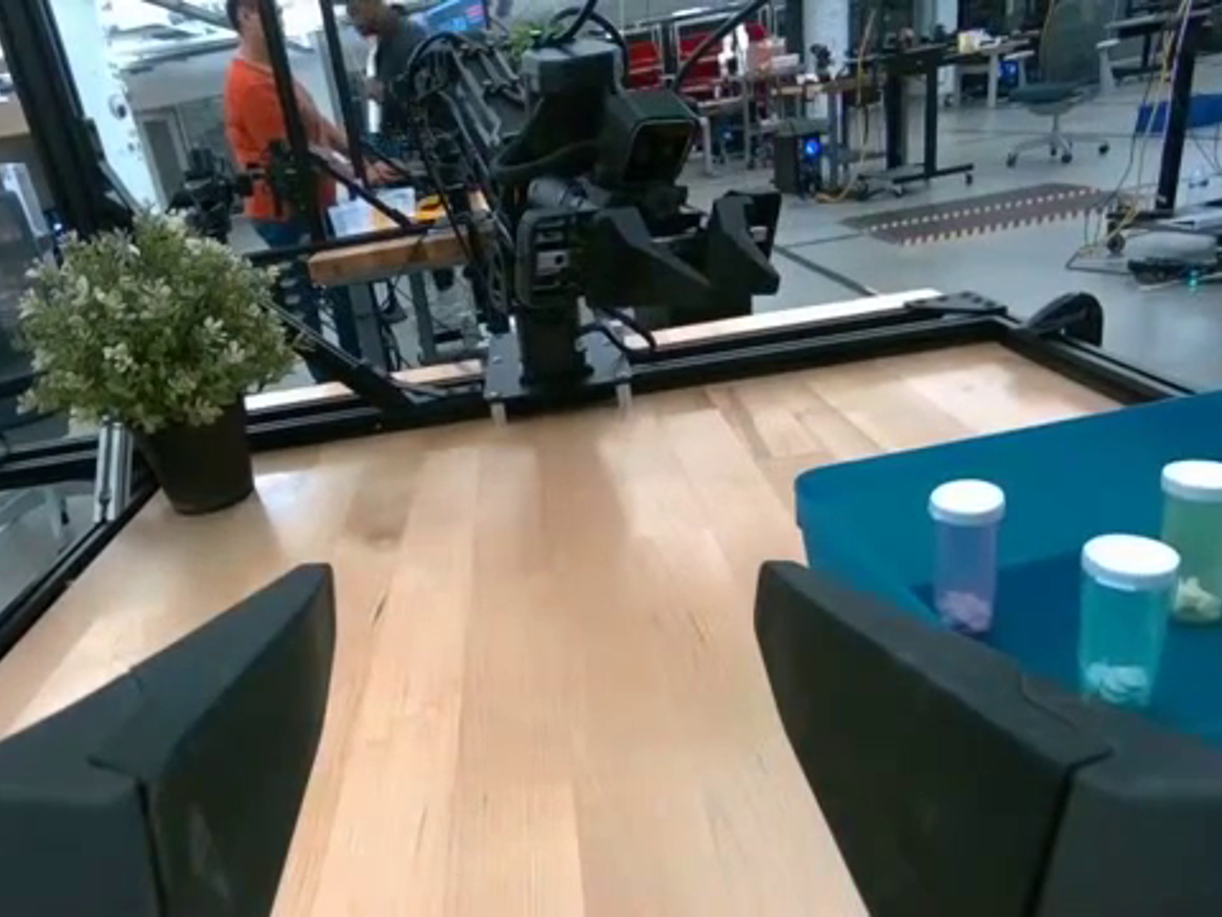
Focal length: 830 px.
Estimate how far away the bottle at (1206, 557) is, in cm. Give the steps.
Actual size ~ 6.7 cm
Edge pixels: (1206, 462), (1206, 622)
Size in the image = 622 - 462 = 160 px
Depth = focal length * actual size / size in the image = 830 * 6.7 / 160 = 34.8 cm
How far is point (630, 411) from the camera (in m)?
0.683
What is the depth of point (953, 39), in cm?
415.0
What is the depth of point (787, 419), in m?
0.606
